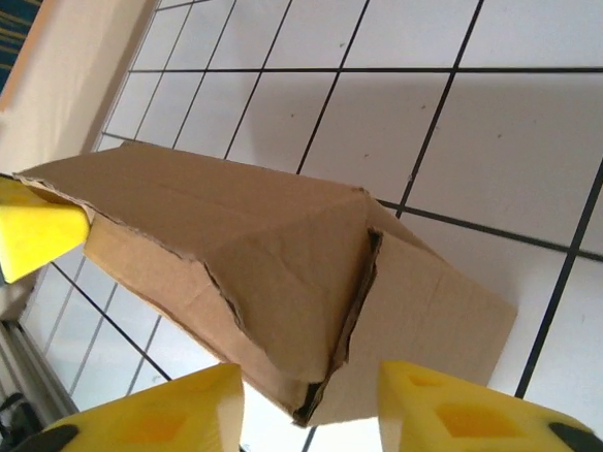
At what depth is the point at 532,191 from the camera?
22.3 cm

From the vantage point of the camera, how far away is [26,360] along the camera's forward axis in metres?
0.54

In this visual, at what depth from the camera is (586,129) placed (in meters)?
0.22

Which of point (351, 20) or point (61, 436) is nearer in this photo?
point (61, 436)

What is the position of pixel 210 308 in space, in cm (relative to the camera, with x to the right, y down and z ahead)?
(-2.7, 2.5, 12.2)

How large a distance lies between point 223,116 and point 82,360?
0.32 metres

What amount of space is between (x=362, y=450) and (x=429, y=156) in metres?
0.19

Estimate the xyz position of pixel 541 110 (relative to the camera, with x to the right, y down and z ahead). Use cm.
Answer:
(13.7, -6.6, 23.3)

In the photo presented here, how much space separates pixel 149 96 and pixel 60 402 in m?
0.39

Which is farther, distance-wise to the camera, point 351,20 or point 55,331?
point 55,331

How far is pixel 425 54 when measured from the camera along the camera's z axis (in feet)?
0.96

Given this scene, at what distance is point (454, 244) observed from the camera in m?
0.24

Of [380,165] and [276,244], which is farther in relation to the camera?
[380,165]

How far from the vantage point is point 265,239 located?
8.9 cm

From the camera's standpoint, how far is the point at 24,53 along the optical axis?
0.59 metres

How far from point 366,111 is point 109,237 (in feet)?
0.69

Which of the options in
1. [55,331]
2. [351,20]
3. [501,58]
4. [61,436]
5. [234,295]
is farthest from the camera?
[55,331]

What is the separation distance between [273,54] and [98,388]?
38.6 centimetres

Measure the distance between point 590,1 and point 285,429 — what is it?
1.053 ft

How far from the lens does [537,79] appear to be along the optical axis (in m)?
0.24

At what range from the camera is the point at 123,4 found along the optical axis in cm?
67.2

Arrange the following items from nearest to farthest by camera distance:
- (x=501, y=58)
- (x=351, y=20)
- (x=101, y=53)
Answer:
(x=501, y=58) → (x=351, y=20) → (x=101, y=53)

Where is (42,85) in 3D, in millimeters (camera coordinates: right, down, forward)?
(-395, -215, 619)
